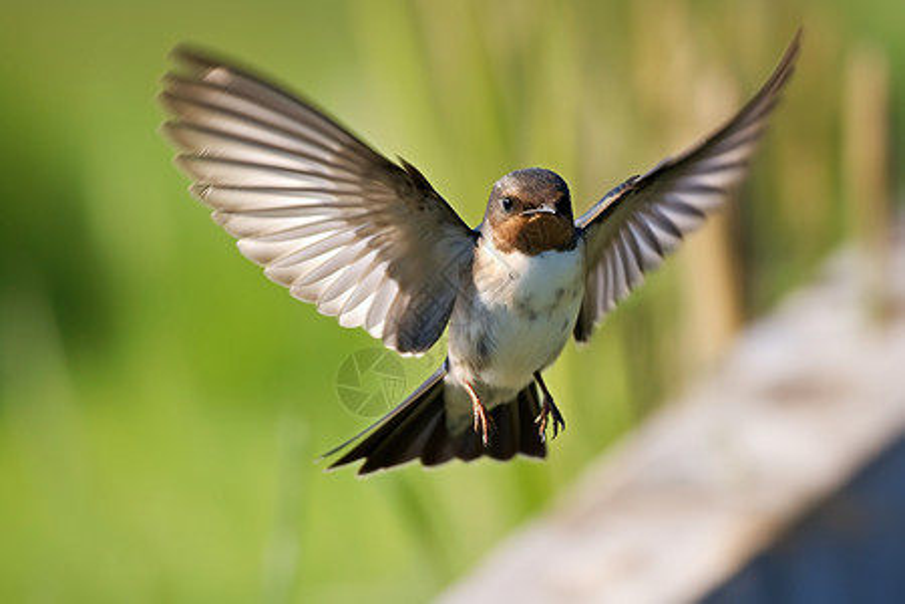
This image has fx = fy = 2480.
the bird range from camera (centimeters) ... 77.0
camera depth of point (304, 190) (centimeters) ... 75.6
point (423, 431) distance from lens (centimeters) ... 83.3
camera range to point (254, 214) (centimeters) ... 73.2
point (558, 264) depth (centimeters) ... 73.0
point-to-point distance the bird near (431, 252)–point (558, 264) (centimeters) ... 5.5
